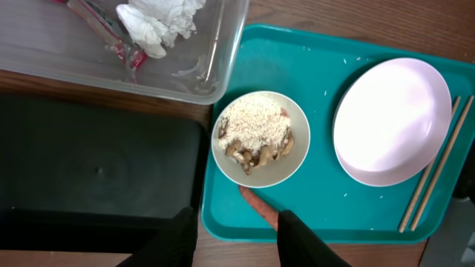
Of the teal serving tray near [306, 65] and the bowl near [393, 117], which is farther away from the fingertips on the gripper?
Answer: the bowl
Which way, up or down in the image, would the bowl near [393, 117] have to slide to end up at the white tissue?
Answer: up
If the goal is clearance from the white tissue, is the correct sideways move for the gripper right or left?
Answer: right
Thinking about the bowl near [393, 117], would the white tissue need to go farther away from the camera or closer to the camera to end up in the same spot?
Answer: farther
